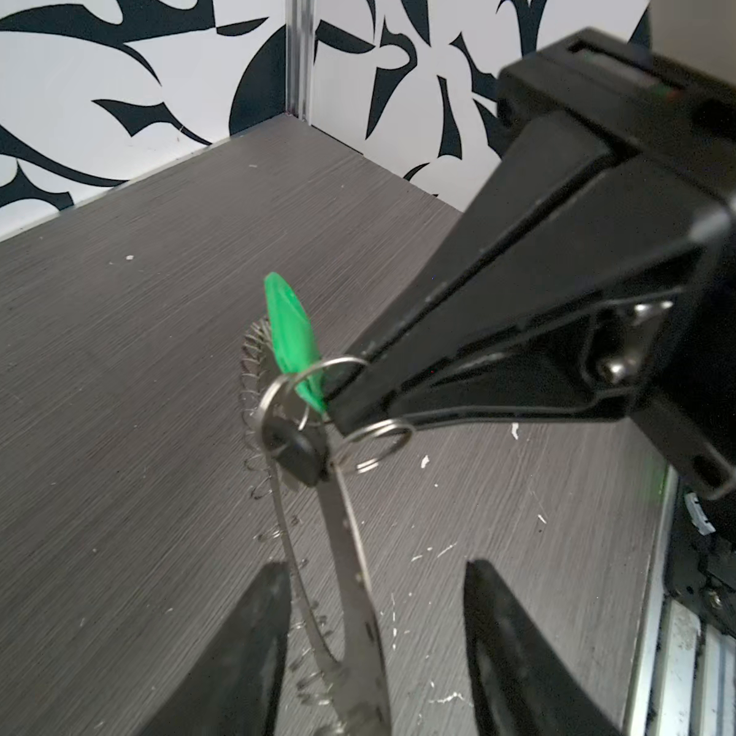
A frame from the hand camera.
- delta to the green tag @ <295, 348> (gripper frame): Left: 0.7 inches, up: 1.7 inches and forward: 1.1 inches
